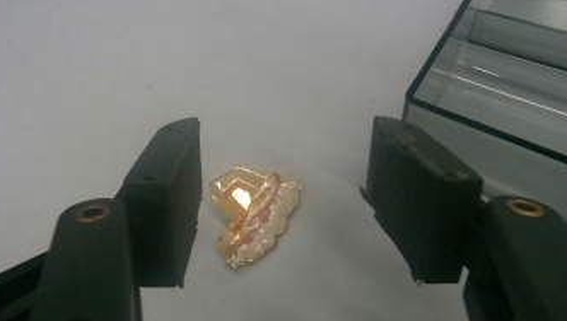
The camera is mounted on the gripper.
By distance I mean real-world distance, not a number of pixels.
Distance between pixel column 308, row 221 and pixel column 12, row 226 please
Tell me briefly.
Answer: Somewhere around 12.6 centimetres.
What's the distance to pixel column 552, row 4 from the camera position? Tell me briefly.
Answer: 16.2 centimetres.
Estimate depth: pixel column 24, row 200. Tell me briefly.
Answer: Close to 15.7 centimetres.
Which has the larger depth value, pixel column 308, row 221 or pixel column 461, row 193? Answer in a sentence.
Answer: Pixel column 308, row 221 is the more distant one.
How far is pixel column 461, row 193 away from pixel column 24, row 200? Tell me briefly.
Answer: About 17.1 centimetres, straight-line.
From where this photo was taken, how far away is pixel column 347, row 135? Answer in a sentence.
Answer: It's 14.9 centimetres away.
please estimate depth for pixel column 12, row 226
Tell me briefly.
Answer: 15.2 centimetres.
